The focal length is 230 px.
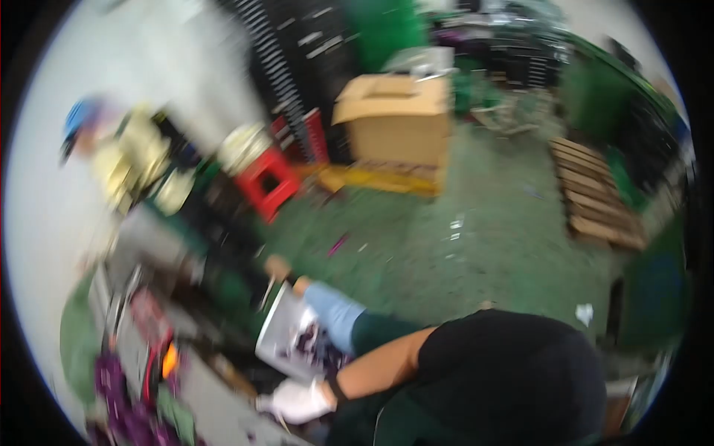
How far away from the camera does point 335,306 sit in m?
0.667

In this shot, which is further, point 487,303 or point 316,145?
point 316,145

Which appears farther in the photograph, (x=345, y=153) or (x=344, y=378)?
(x=345, y=153)

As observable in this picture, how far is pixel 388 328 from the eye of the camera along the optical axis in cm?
53.1

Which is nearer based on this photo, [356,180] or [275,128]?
[275,128]

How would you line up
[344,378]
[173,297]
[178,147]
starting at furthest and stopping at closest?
1. [173,297]
2. [178,147]
3. [344,378]

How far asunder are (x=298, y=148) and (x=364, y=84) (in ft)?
2.083

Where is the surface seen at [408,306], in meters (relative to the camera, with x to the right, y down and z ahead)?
(0.304, 0.489, 1.175)

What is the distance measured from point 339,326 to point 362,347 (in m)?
0.101

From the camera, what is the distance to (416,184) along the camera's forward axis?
145.3cm

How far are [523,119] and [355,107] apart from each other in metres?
1.401

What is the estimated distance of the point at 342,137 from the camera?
4.572 feet

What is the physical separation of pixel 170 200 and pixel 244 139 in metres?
0.742

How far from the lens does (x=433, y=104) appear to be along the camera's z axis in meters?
1.007

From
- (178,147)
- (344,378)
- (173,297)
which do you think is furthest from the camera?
(173,297)

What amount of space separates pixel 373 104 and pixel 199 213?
62.24 inches

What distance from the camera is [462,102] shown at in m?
1.684

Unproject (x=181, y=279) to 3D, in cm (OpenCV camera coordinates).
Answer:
(-143.7, 50.8, 145.9)

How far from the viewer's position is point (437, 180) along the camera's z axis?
4.792 feet

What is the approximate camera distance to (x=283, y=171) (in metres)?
1.625

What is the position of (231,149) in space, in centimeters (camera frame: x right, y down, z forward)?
(-80.0, -45.4, 130.2)

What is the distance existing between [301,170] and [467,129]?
4.782 ft

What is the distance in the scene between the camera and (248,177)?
1524 mm
